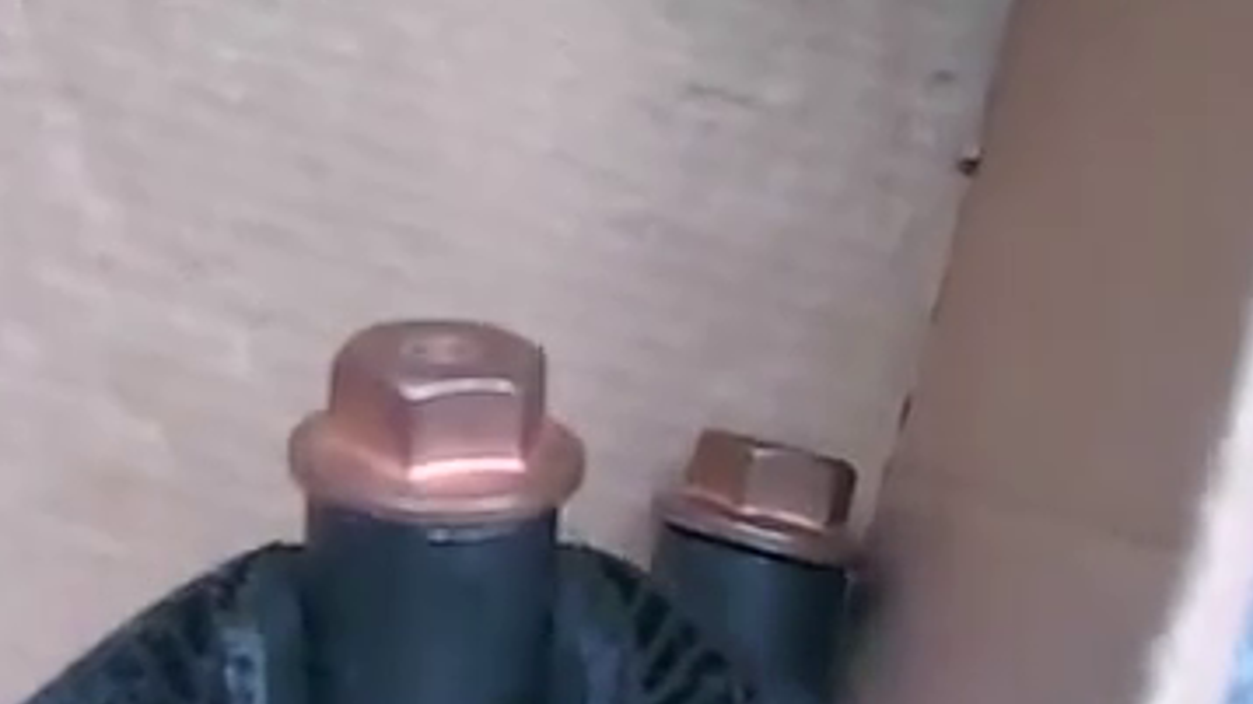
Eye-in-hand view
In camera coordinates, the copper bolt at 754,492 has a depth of 14.7 cm.
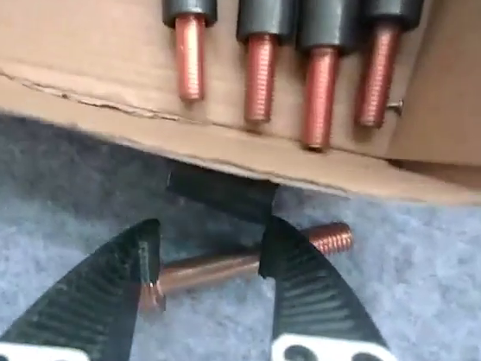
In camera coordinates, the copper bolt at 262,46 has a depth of 12.3 cm.
